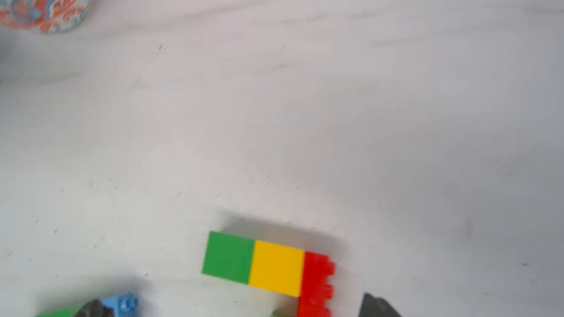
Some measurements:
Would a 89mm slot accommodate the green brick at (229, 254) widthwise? yes
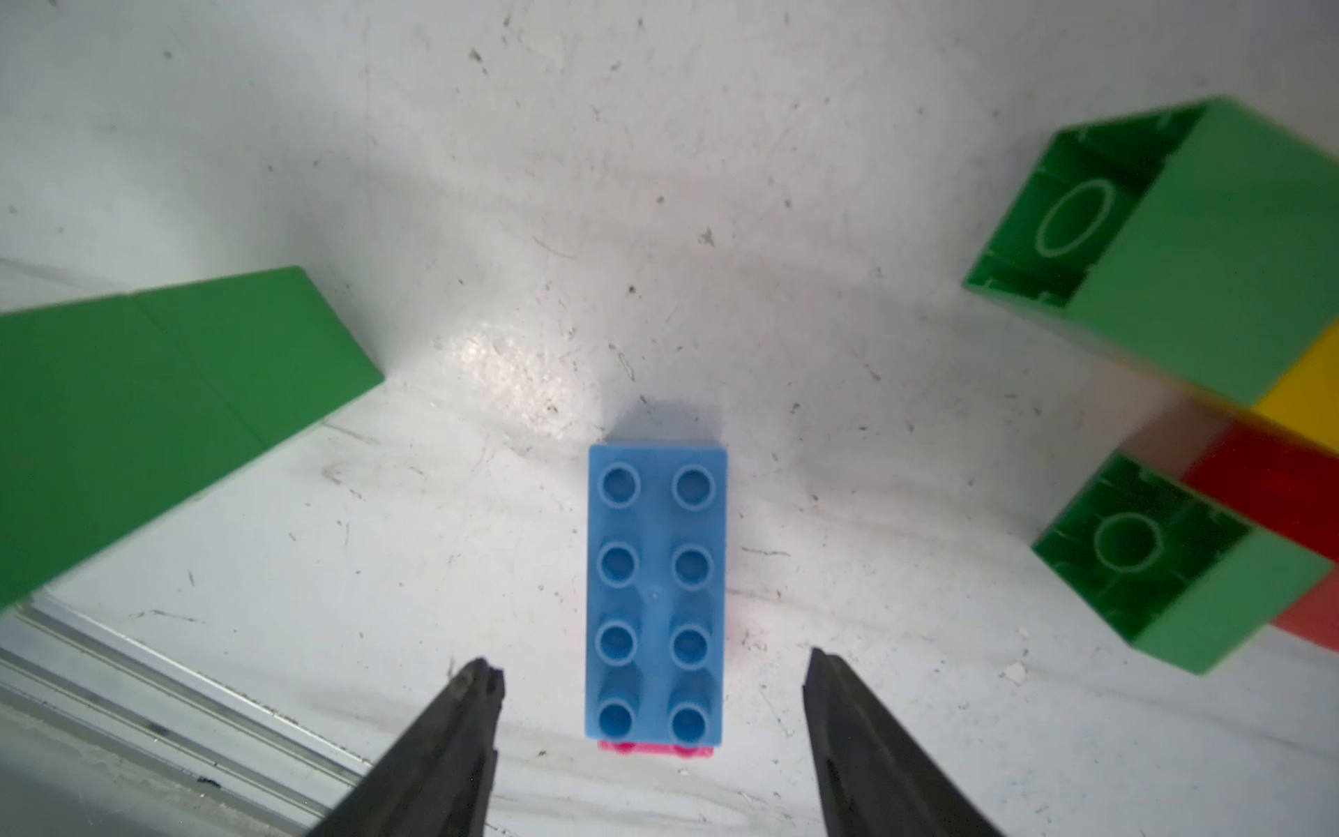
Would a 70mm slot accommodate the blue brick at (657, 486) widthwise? yes
